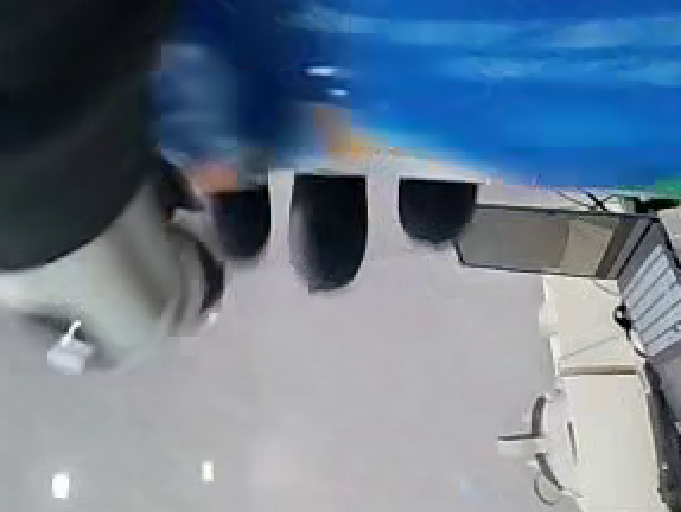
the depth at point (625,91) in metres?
0.096
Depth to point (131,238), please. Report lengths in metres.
0.122
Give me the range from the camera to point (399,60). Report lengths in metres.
0.102
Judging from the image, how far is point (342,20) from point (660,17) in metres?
0.038
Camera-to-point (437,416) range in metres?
1.470
